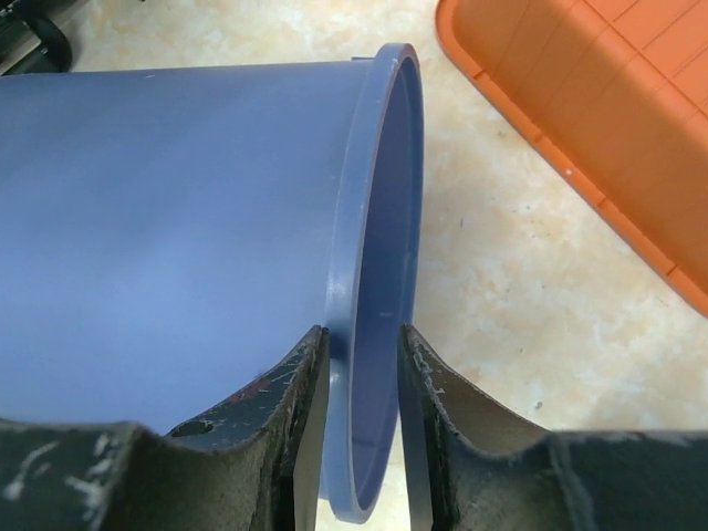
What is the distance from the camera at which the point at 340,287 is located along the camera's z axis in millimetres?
144

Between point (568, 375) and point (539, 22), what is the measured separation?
0.861ft

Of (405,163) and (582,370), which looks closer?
(405,163)

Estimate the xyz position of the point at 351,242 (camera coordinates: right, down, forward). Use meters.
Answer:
(-0.001, -0.007, 0.146)

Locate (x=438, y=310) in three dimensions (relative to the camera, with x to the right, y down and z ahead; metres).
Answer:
(0.069, 0.036, 0.385)

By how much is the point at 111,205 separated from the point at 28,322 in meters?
0.06

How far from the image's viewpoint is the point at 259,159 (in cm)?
16.9

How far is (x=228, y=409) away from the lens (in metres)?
0.08

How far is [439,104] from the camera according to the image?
0.41m

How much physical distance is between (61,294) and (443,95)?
1.101 feet

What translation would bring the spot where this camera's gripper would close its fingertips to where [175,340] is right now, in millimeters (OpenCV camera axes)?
(-64, 4, 16)

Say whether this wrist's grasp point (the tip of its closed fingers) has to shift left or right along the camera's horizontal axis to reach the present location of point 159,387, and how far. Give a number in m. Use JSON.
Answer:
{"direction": "left", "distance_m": 0.071}

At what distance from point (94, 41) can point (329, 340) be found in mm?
453

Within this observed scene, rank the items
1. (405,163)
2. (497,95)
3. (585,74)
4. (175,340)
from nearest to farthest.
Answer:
(175,340) < (405,163) < (585,74) < (497,95)

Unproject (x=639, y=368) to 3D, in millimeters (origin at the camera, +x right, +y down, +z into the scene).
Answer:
(225, 81, 362)

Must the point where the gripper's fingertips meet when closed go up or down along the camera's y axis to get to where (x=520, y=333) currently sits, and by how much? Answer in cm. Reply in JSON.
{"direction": "down", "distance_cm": 3.3}

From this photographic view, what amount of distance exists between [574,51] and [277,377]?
32.1cm

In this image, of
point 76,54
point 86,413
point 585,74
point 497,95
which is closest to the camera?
point 86,413

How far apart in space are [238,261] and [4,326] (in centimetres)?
10.2

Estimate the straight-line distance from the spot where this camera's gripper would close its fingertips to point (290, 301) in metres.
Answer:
0.03

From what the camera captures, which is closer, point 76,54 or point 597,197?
point 597,197

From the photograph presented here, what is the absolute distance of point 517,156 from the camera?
396mm

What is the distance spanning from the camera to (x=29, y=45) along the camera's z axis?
0.44 m

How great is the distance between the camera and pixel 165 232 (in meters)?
0.17

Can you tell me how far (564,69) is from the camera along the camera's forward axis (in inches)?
13.12

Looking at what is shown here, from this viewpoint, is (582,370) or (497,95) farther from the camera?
(497,95)

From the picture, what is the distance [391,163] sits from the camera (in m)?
0.28
